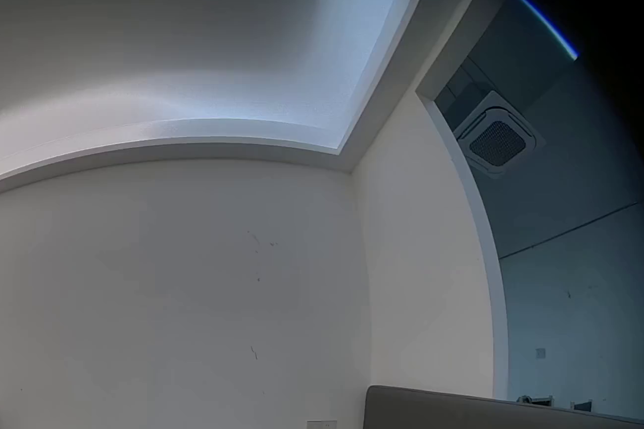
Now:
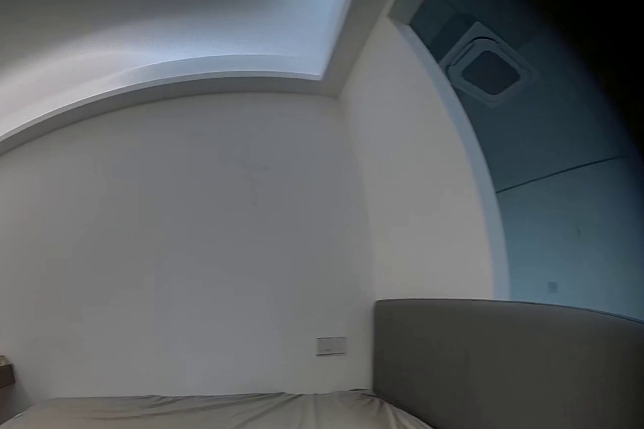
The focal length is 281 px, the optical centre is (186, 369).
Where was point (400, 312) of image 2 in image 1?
[394, 401]
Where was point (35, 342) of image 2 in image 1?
[20, 391]
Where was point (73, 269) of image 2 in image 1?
[67, 324]
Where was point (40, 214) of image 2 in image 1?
[42, 259]
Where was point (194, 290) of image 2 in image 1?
[187, 364]
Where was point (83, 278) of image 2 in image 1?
[77, 335]
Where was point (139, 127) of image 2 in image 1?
[153, 185]
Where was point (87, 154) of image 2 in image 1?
[98, 205]
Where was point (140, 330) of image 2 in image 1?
[129, 397]
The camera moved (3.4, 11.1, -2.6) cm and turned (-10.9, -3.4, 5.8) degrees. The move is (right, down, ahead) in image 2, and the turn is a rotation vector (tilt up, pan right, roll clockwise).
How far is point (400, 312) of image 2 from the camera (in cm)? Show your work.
Match in image 1: (394, 401)
Lens distortion: too large to triangulate
Depth ≈ 101.5 cm
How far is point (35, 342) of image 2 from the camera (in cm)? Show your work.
Match in image 1: (20, 391)
Lens distortion: too large to triangulate
Depth ≈ 165.1 cm
